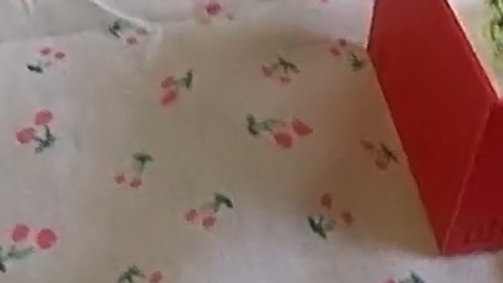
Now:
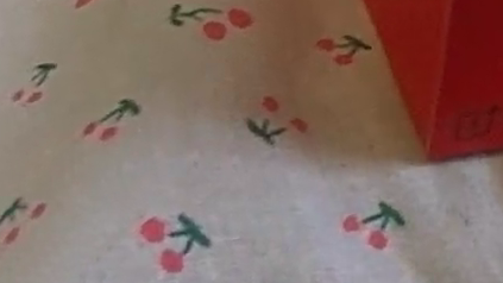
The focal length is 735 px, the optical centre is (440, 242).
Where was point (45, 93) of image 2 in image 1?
[145, 180]
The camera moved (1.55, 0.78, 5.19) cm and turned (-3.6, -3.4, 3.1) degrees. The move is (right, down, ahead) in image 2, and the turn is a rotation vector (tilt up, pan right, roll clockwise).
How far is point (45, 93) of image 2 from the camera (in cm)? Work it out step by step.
Same point in image 1: (145, 180)
Lens distortion: too large to triangulate
Depth by eye: about 14.1 cm
